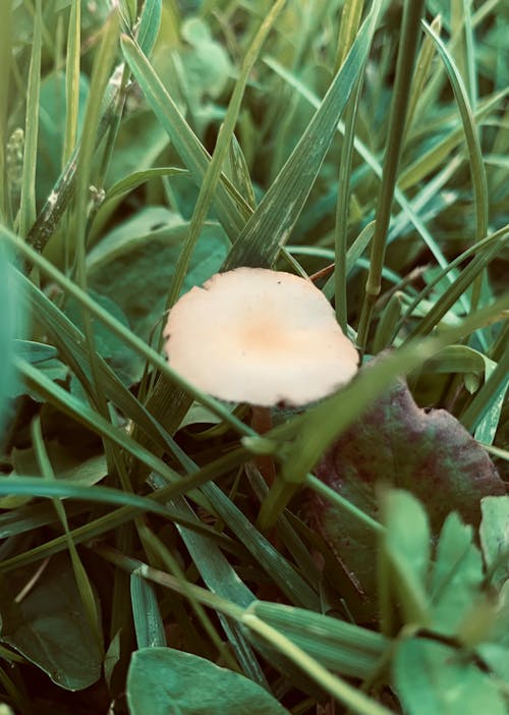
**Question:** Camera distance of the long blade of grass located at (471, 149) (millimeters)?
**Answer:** About 246 mm from the camera.

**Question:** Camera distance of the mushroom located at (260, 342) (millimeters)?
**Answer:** About 199 mm from the camera.

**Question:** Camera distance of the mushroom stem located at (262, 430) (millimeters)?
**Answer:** About 213 mm from the camera.

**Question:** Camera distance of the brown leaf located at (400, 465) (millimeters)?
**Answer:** About 218 mm from the camera.

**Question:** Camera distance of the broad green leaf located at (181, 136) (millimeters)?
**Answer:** About 234 mm from the camera.

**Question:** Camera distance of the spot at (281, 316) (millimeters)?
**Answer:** About 205 mm from the camera.

